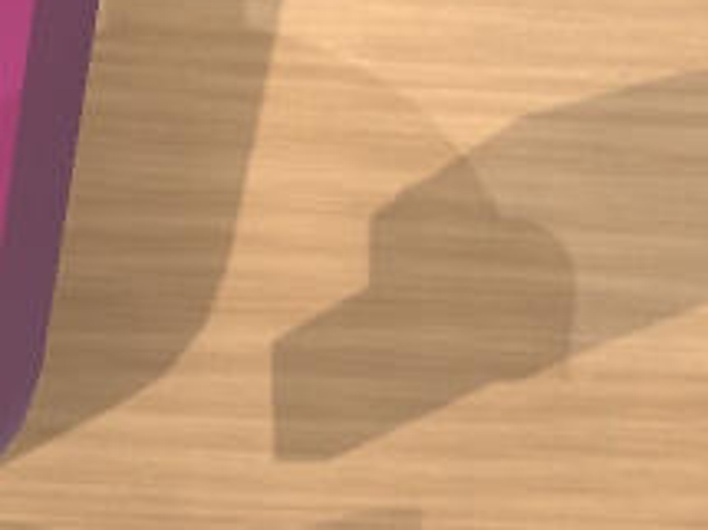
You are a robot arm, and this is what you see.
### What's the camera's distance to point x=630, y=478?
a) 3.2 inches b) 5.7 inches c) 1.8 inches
b)

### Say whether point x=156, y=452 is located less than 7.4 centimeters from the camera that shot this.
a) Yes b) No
b)

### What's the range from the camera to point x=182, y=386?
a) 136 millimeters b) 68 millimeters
a)

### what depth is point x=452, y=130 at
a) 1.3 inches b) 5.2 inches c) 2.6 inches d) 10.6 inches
b)

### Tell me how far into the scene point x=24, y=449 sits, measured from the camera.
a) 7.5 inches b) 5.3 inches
b)

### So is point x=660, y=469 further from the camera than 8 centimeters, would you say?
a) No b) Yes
b)

